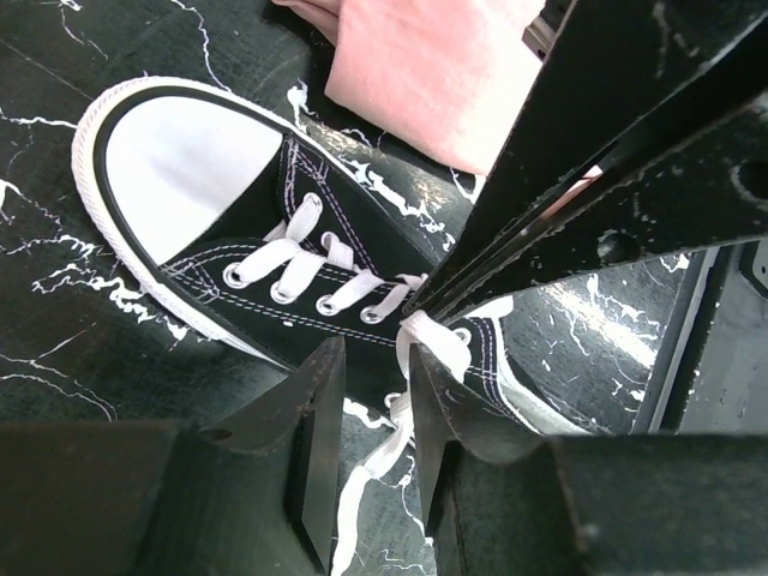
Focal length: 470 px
Fingers closer to the pink cloth at pixel <438, 72> or the sneaker?
The sneaker
